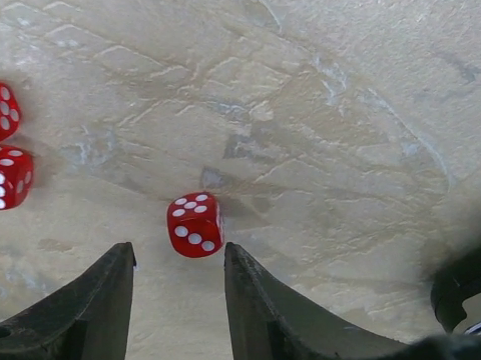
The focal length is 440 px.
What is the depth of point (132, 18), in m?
0.13
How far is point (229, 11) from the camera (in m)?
0.13
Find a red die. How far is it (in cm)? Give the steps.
Pixel: (195, 225)
Edges: (190, 194), (199, 257)
Span in the image = sqrt((199 - 190)**2 + (257 - 194)**2) = 64 px
Physical span ~ 2.2 cm
Distance from the camera = focal length * physical span / span in the image = 440 * 2.2 / 64 = 15.1 cm
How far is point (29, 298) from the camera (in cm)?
19.6
